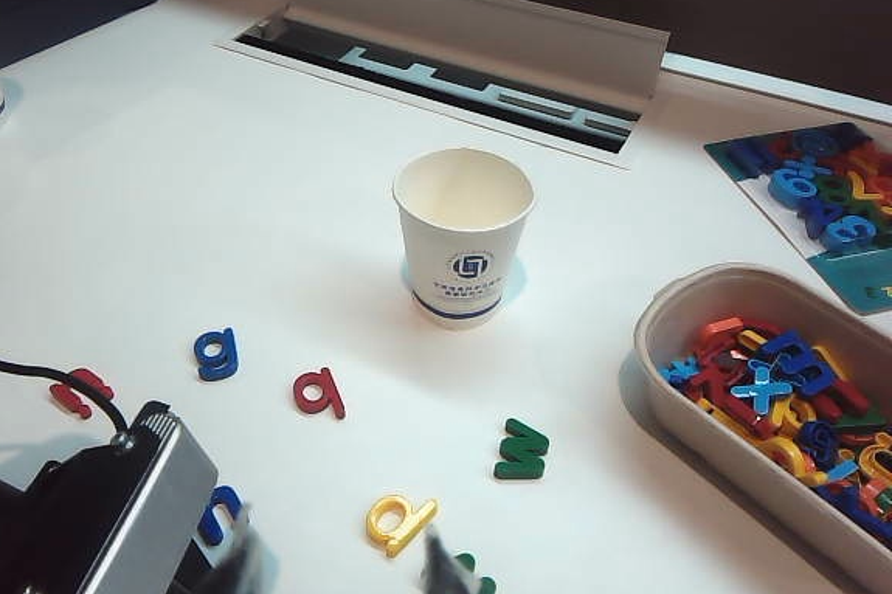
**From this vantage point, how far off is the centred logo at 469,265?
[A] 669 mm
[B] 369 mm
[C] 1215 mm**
[B]

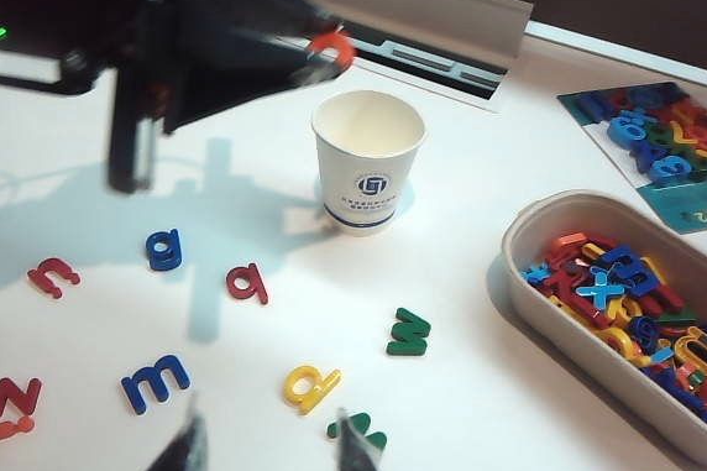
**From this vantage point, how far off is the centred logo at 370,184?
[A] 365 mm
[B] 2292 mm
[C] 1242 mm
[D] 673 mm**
[A]

